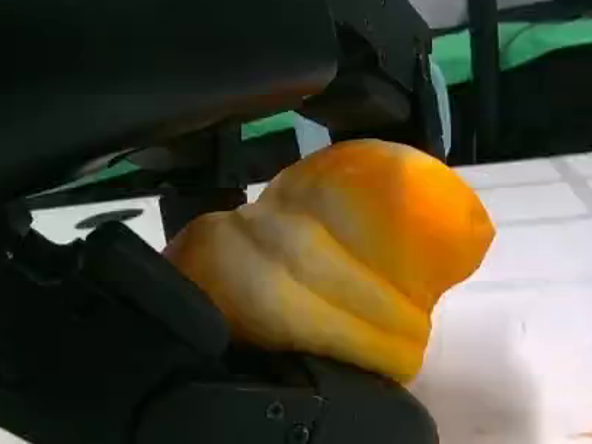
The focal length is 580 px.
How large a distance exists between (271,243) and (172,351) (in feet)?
0.092

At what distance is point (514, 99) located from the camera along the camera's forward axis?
0.495m

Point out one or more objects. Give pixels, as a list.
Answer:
- bread (342,256)

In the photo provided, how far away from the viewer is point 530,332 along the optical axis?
0.192m

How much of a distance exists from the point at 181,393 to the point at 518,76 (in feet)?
1.586

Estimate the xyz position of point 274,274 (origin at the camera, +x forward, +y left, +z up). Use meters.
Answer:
(0.104, 0.004, -0.009)

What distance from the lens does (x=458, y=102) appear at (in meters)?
0.509

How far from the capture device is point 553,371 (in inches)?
6.55

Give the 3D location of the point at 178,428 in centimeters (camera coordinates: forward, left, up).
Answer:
(8.7, 1.8, -3.1)

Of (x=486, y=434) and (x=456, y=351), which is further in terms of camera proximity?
(x=456, y=351)

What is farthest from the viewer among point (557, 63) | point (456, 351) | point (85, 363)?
point (557, 63)

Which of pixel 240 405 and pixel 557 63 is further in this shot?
pixel 557 63

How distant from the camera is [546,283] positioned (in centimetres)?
22.8

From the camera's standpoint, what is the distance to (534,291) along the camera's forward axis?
0.223 metres

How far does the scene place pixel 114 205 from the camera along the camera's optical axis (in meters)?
0.593

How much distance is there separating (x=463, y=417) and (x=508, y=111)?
40.2cm

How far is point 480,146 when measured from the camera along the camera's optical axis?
50.5 centimetres

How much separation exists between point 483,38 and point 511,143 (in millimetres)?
95
